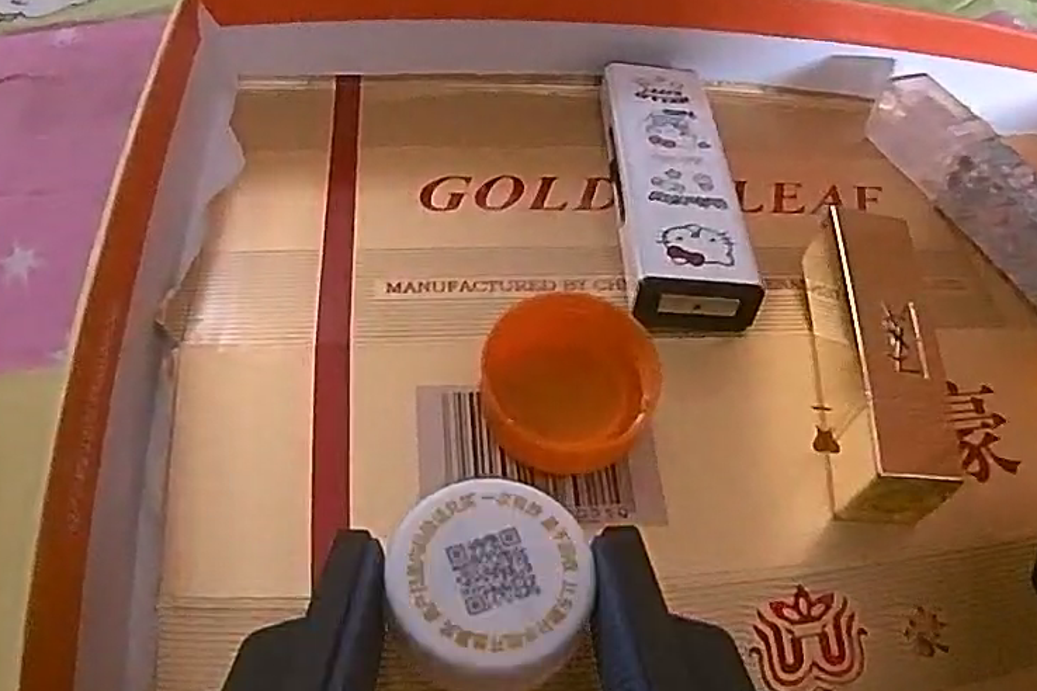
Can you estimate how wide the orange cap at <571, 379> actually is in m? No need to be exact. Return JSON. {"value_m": 0.03}
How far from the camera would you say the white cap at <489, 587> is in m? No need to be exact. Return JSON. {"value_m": 0.11}
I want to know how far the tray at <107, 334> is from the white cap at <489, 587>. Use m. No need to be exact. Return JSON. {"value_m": 0.07}
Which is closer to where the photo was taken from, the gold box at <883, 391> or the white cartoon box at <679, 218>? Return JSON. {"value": "gold box"}
